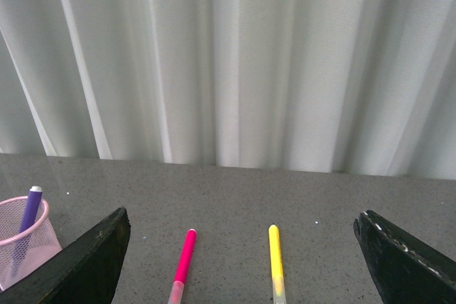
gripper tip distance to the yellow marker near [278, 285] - 35.0 cm
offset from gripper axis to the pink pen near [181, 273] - 6.1 cm left, 28.3 cm down
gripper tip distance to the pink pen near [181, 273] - 35.0 cm
